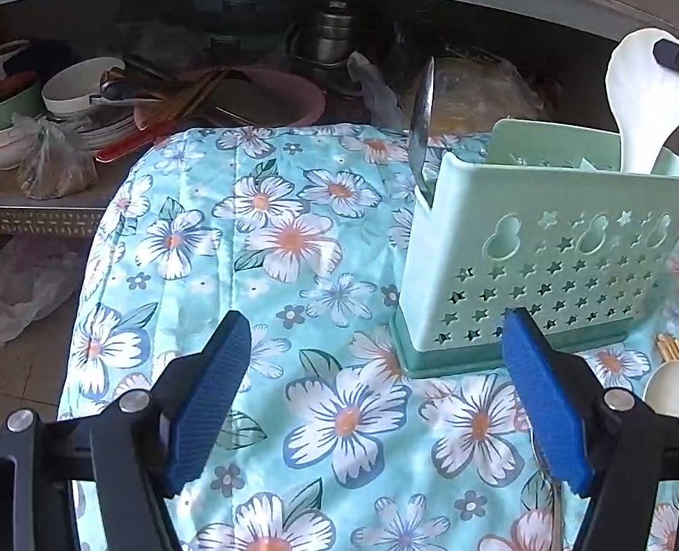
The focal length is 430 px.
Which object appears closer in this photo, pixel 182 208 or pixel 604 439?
pixel 604 439

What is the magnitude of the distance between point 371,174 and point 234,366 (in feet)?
0.987

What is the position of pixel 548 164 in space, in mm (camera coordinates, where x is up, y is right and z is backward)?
(69, 135, -246)

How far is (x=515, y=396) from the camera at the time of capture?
0.244 m

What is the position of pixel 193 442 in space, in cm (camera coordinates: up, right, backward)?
(-3.6, -3.1, -8.2)

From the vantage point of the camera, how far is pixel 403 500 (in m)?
0.201

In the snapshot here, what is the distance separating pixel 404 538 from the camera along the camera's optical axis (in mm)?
186

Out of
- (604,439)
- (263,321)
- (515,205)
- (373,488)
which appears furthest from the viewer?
(263,321)

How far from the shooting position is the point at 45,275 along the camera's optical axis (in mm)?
789

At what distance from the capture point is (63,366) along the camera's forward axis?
28.35 inches

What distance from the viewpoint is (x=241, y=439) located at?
21.4cm

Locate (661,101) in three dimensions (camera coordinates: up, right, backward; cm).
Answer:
(10.6, 20.9, -20.2)

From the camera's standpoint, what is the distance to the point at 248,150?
383 millimetres

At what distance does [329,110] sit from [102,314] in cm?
51.9

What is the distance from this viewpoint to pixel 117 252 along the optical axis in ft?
0.989

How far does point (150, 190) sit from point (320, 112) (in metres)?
0.316

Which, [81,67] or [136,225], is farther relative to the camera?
[81,67]

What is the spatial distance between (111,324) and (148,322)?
2.9cm

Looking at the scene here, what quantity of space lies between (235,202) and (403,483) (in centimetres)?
24.6

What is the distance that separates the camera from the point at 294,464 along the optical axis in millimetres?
210

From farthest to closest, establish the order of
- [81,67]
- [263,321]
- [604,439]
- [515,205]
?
[81,67]
[263,321]
[515,205]
[604,439]

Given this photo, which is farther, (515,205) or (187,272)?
(187,272)

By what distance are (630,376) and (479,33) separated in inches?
30.88
